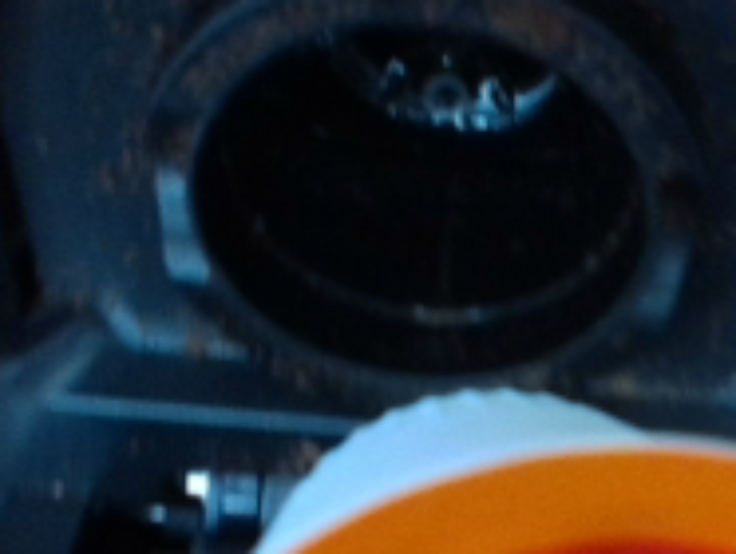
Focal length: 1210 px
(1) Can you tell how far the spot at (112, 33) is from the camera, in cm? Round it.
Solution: 13 cm
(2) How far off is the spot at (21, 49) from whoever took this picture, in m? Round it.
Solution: 0.13 m
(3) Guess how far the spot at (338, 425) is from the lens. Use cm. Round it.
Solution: 15 cm
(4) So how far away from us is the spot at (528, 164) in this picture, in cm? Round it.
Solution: 16 cm
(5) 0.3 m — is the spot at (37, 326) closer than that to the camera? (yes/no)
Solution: yes
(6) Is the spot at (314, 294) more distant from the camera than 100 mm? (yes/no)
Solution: yes
